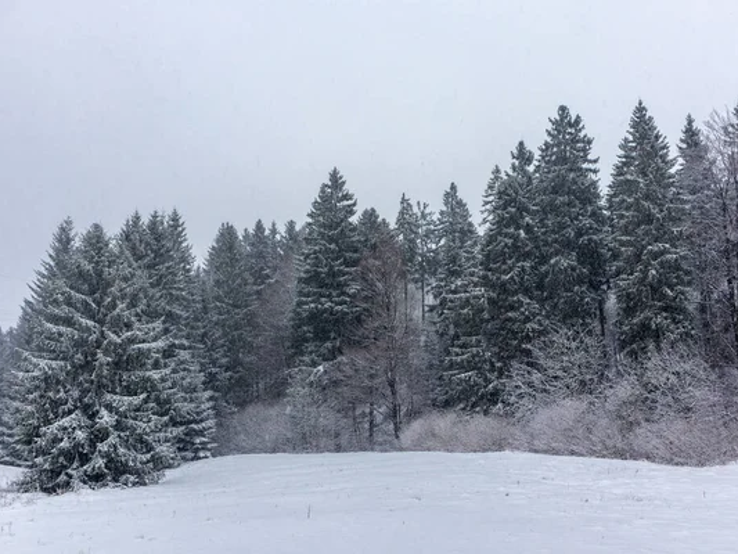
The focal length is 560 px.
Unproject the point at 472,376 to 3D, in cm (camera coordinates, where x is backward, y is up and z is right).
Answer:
(-3319, -587, 617)

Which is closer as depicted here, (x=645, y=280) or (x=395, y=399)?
(x=645, y=280)

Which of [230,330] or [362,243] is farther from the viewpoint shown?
[230,330]

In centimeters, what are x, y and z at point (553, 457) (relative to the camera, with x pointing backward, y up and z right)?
(-1892, -613, 625)

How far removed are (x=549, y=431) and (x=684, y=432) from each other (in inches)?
237

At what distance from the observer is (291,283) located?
173 feet

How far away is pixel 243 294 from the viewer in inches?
1982

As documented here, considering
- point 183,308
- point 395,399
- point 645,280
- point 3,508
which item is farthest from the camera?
point 183,308

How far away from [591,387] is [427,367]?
17049 mm

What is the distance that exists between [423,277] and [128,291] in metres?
39.3

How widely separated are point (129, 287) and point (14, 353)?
32358 millimetres

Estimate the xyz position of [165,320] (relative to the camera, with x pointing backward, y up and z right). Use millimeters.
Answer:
(-37292, -2875, -13403)

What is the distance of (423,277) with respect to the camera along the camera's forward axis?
2370 inches

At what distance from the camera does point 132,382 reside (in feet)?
76.0

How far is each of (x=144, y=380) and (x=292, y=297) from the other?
86.5ft

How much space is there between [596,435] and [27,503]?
1852 centimetres

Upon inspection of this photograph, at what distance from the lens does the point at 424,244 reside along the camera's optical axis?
6288cm

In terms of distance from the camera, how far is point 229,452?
141ft

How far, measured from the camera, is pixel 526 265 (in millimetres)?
32407

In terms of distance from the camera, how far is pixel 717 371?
20.7 meters

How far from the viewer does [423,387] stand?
4008 cm

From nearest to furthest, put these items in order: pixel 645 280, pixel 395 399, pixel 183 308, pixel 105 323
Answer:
pixel 105 323, pixel 645 280, pixel 395 399, pixel 183 308

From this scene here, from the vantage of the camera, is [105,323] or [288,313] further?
[288,313]
